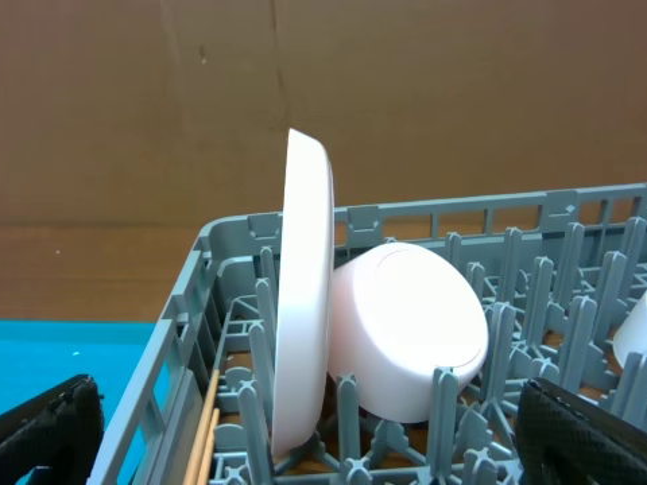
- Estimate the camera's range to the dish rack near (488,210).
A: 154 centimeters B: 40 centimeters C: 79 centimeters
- B
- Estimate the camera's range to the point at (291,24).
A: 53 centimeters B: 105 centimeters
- A
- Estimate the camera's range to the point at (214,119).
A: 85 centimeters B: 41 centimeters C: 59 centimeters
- C
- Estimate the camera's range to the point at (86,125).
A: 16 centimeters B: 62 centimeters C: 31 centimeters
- B
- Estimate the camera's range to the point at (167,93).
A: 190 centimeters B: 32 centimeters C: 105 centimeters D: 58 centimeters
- D
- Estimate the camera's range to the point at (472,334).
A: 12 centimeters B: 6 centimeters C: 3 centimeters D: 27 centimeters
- D
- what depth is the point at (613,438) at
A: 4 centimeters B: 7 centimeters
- B
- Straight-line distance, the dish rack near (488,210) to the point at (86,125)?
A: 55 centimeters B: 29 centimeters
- A
